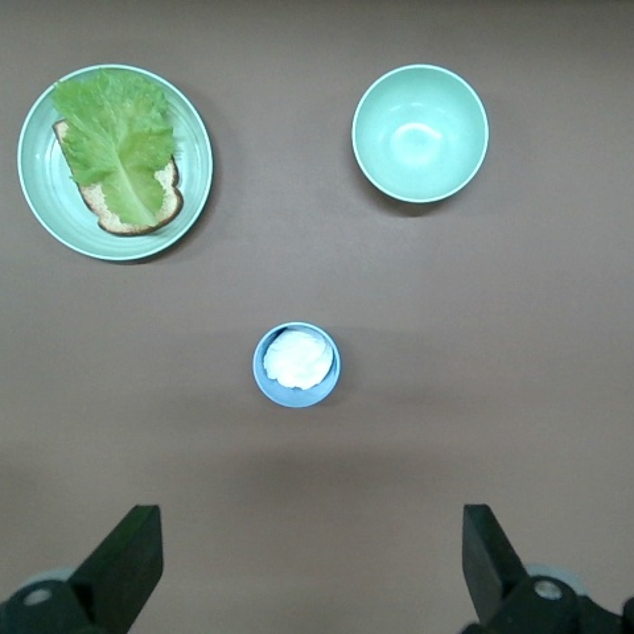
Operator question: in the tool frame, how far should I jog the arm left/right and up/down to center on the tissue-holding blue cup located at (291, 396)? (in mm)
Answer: 49 mm left, then 50 mm down.
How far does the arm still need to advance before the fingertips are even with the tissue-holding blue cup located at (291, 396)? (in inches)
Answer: ~14.8 in.
